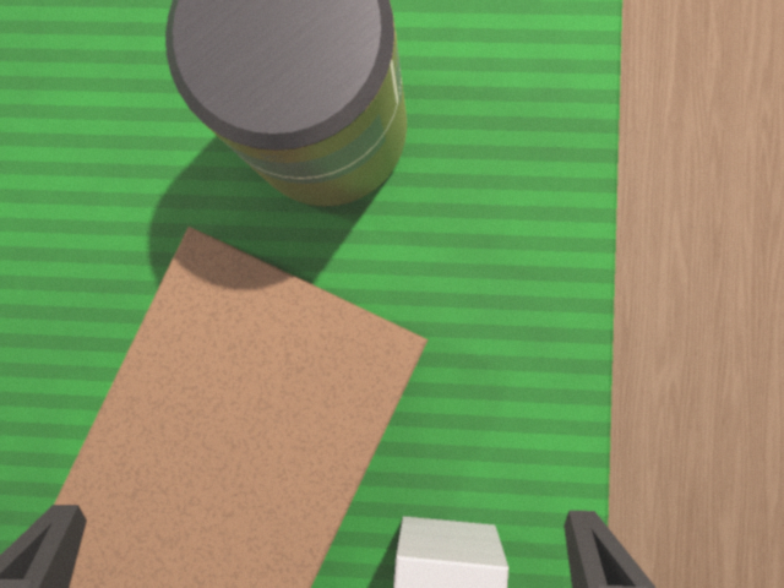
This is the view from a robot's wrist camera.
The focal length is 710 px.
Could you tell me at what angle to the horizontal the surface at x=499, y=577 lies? 2 degrees
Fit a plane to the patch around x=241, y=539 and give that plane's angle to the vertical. 90 degrees
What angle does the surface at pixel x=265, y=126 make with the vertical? 88 degrees
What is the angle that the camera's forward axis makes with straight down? 5 degrees
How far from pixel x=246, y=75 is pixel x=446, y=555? 0.186 m
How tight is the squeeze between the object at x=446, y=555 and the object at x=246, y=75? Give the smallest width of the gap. 0.144 m
